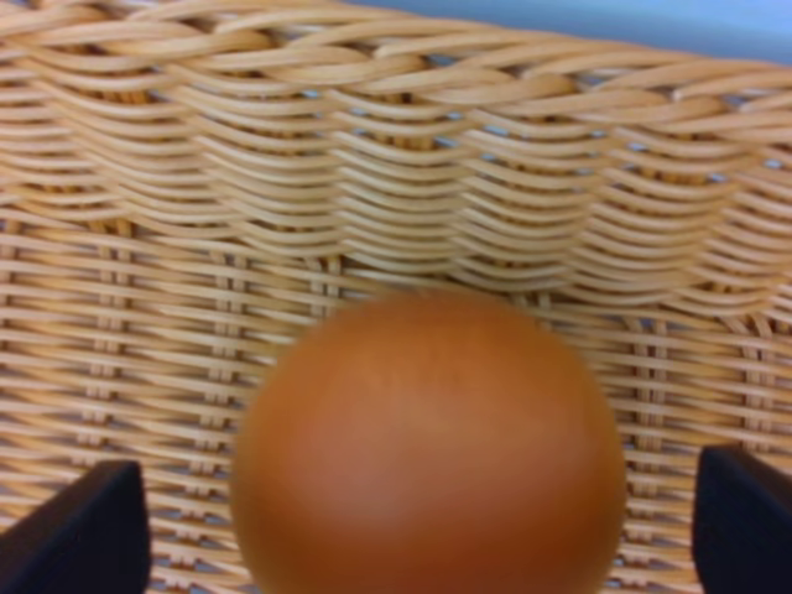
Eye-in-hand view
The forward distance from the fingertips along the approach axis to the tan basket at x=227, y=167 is 48 millimetres.
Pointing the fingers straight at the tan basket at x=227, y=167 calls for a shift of 38 millimetres left and 42 millimetres up.
